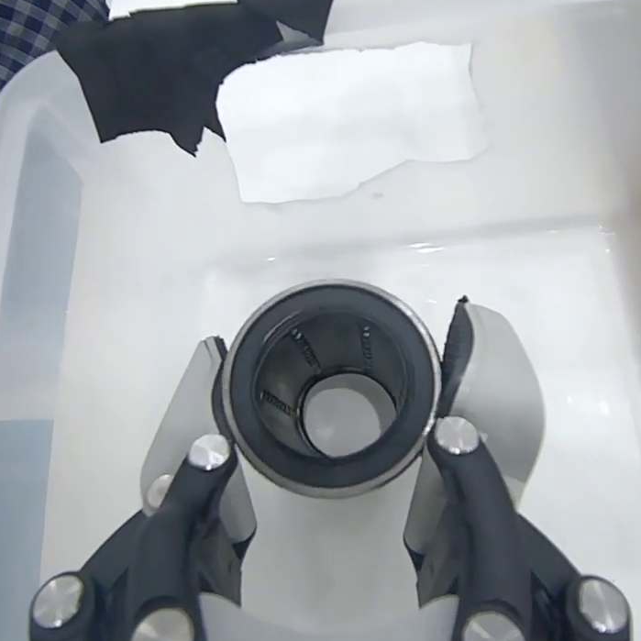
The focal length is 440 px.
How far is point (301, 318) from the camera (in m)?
0.11
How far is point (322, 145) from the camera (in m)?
0.13
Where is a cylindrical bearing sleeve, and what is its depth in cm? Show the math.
Pixel: (326, 468)
Edge pixels: (220, 392), (438, 385)
Span in pixels = √((438 - 220)² + (392 - 385)²) = 218 px
Real span ≈ 5.1 cm
Depth = focal length · real span / span in pixels = 440 · 5.1 / 218 = 10.3 cm
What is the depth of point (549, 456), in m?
0.16
